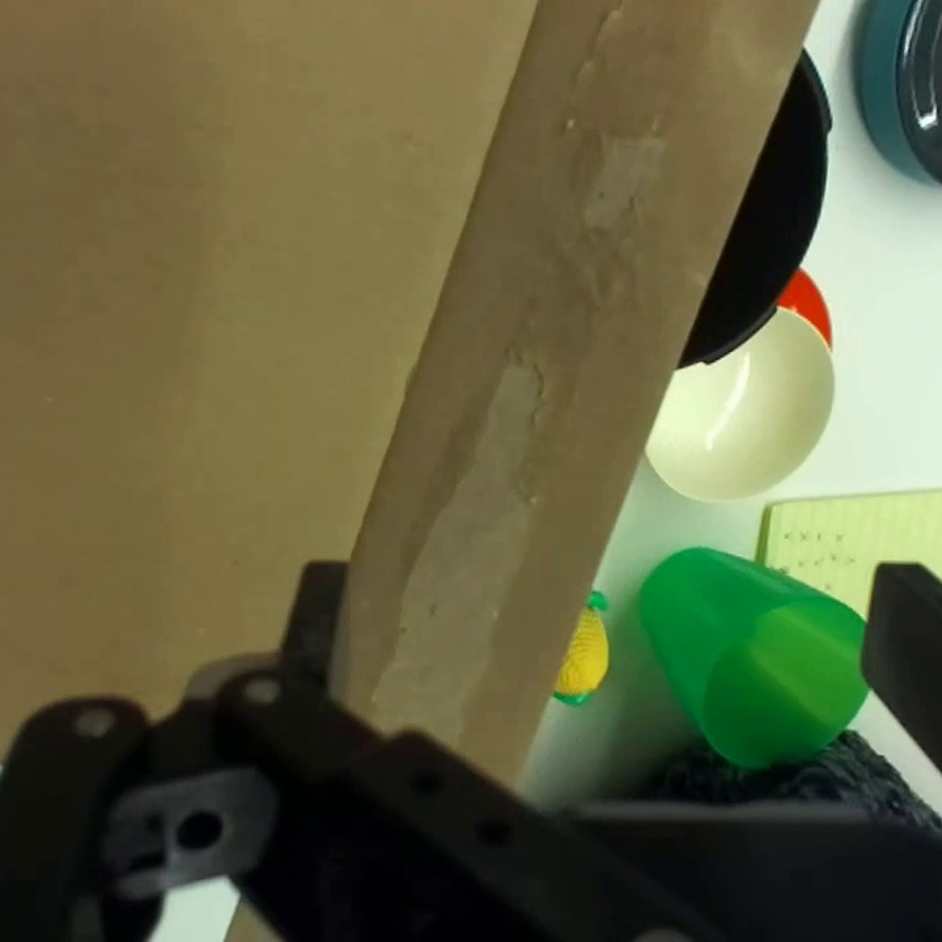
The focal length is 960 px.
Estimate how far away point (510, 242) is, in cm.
22.2
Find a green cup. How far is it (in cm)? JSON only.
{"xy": [749, 656], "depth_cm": 39.9}
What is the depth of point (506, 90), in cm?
22.5
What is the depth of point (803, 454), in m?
0.394
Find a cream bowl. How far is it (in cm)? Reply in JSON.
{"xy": [742, 410], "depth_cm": 40.4}
